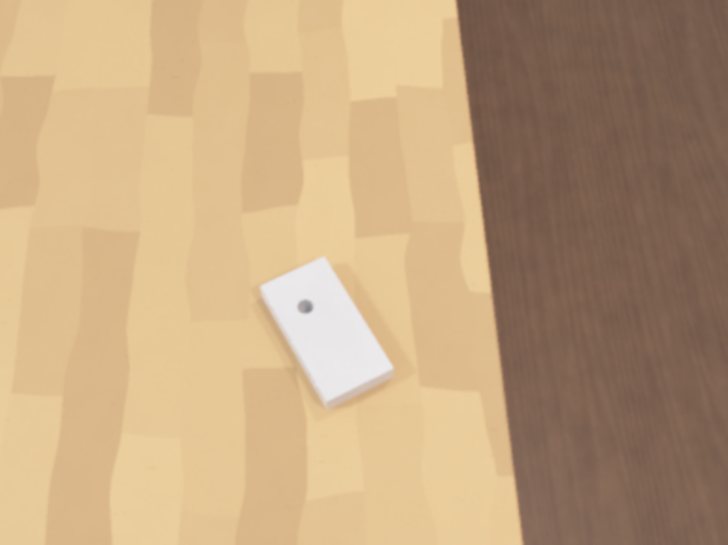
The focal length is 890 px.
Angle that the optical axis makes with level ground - 59°
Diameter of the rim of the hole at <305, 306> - 1.6cm
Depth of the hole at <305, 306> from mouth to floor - 1.5cm
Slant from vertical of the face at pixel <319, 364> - 90°
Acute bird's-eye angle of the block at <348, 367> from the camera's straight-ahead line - 30°
